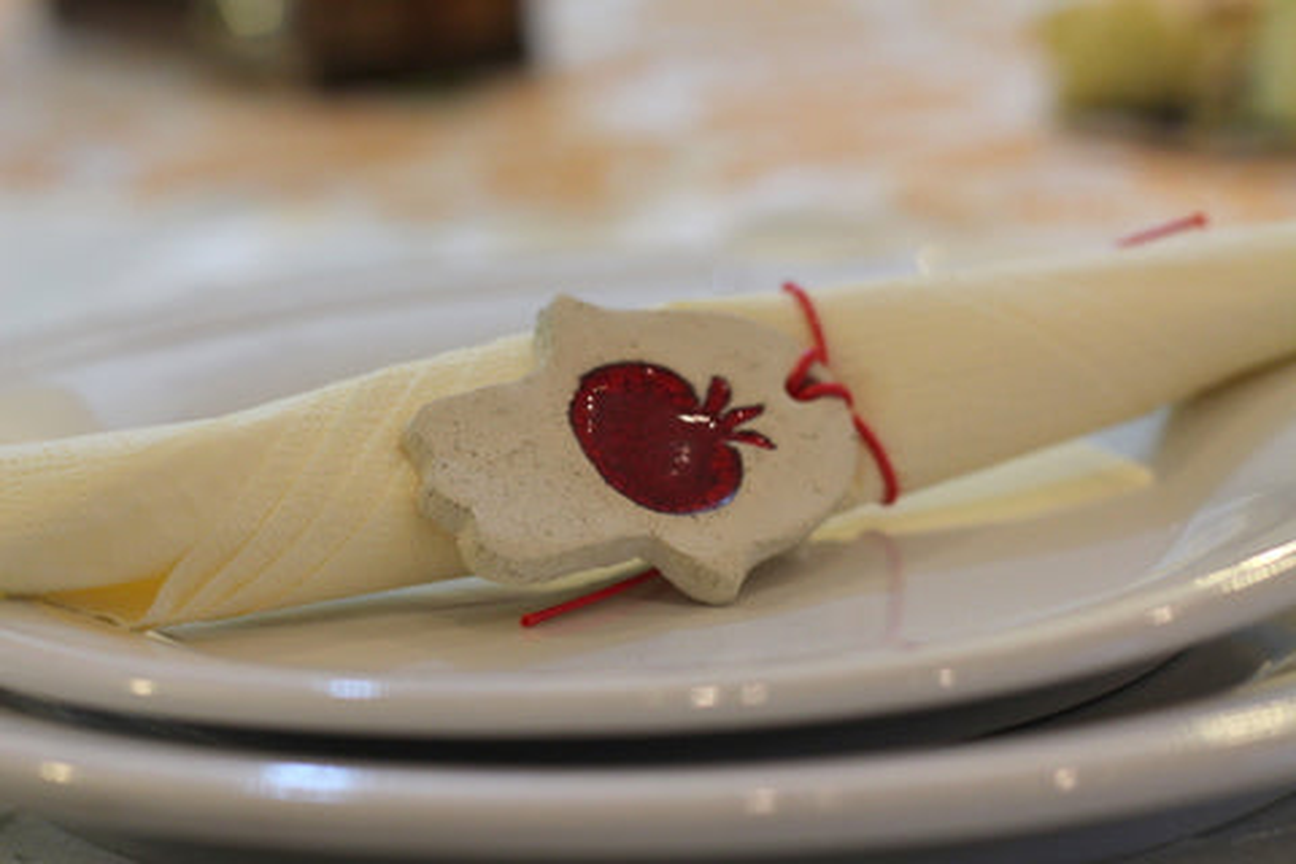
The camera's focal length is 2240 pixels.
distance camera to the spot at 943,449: 33 centimetres.
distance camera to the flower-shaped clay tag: 30 centimetres.
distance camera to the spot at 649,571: 30 centimetres.
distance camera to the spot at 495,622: 29 centimetres.
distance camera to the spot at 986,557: 30 centimetres.
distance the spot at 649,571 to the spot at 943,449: 5 centimetres.
